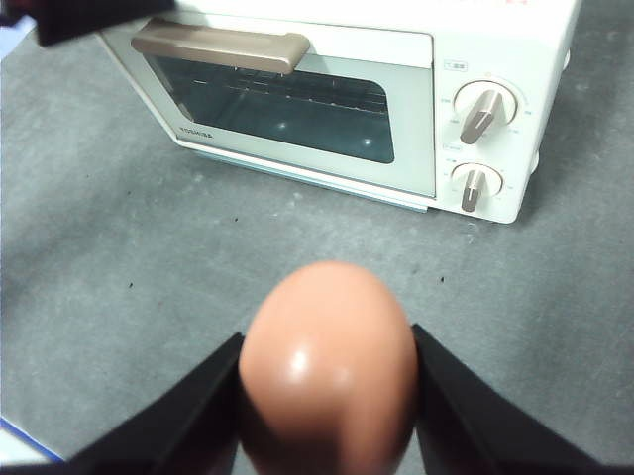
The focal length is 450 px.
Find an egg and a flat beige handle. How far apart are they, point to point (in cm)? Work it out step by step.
Egg: pixel (326, 369), depth ≈ 8.7 cm
Flat beige handle: pixel (223, 47), depth ≈ 29.6 cm
Offset in the image plane ≈ 16.5 cm
Depth offset = 29.6 - 8.7 = 20.9 cm
Total distance = √(offset in the image plane² + depth offset²) = √(16.5² + 20.9²) = 26.6 cm
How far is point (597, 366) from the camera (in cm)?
32.2
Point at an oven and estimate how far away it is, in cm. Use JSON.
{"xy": [337, 110], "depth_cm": 47.9}
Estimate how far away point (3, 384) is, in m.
0.423
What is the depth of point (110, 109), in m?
0.605
